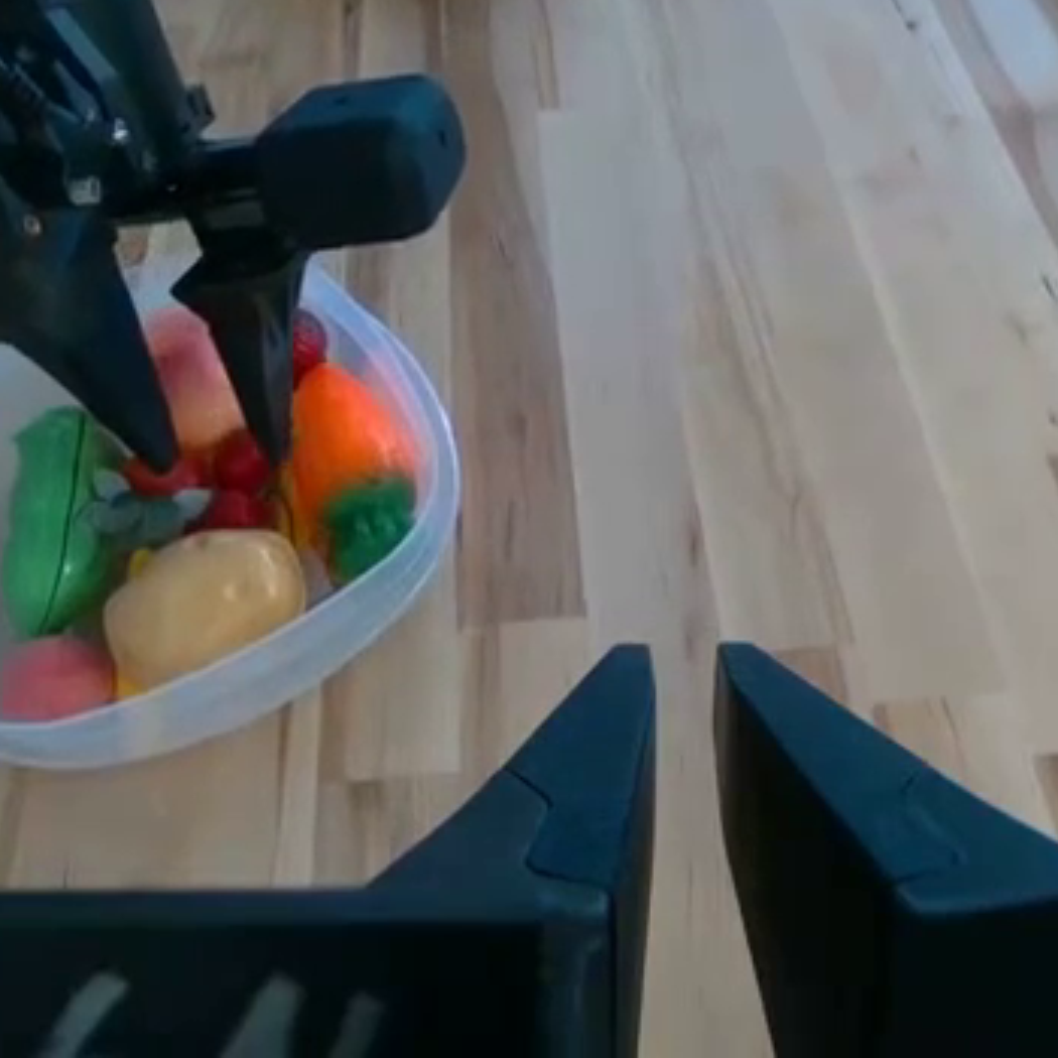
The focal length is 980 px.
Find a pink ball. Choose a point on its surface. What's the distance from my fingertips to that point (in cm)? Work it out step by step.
Where the fingertips would meet: pixel (689, 686), depth ~ 10.9 cm
Pink ball: pixel (55, 675), depth ~ 28.6 cm
Forward = object depth - fingertip depth = 28.6 - 10.9 = 17.7 cm
Right of the fingertips ~ -16.9 cm
Down from the fingertips ~ 2.7 cm
Distance = sqrt(forward**2 + right**2 + down**2) = sqrt(17.7**2 + (-16.9)**2 + 2.7**2) = 24.6 cm
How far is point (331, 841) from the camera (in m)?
0.290
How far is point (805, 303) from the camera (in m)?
0.414
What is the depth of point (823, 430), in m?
0.376
